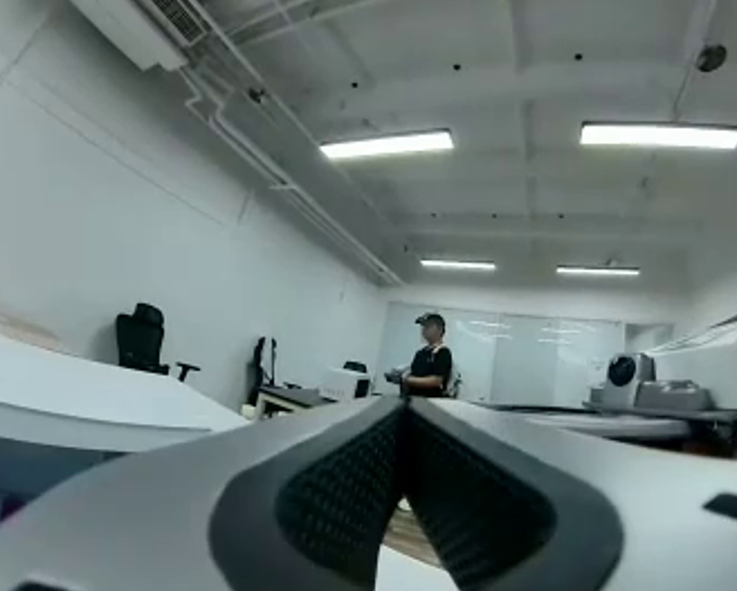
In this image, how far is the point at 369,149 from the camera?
2.803 meters

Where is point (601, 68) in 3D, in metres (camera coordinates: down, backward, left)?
(-1.879, -2.058, -1.958)

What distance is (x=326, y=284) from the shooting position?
5.206 meters

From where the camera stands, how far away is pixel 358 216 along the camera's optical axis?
5379 millimetres

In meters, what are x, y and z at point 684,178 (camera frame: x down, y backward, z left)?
(-1.281, -2.894, -3.781)

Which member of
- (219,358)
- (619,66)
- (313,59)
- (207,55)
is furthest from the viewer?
(219,358)

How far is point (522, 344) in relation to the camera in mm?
5471

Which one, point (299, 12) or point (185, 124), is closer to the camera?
point (299, 12)

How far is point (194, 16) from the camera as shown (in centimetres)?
182.6

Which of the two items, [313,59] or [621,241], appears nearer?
[313,59]

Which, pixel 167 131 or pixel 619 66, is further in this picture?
pixel 167 131

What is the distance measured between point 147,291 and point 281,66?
8.375 feet

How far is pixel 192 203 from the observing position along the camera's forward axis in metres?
3.177

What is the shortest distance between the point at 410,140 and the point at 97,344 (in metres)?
3.135

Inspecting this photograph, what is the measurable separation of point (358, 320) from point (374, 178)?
251.2cm

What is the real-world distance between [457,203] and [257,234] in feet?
9.924

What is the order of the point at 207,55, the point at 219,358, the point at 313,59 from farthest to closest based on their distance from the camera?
1. the point at 219,358
2. the point at 313,59
3. the point at 207,55

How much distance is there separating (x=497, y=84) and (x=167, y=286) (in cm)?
367.7

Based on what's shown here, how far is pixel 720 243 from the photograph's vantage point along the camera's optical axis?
134.76 inches

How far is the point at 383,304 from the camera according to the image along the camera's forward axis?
6570mm

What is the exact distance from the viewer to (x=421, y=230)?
5.888m

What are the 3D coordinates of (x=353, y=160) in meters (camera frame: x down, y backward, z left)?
(-1.858, -4.441, 0.227)

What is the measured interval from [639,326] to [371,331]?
481.0 centimetres
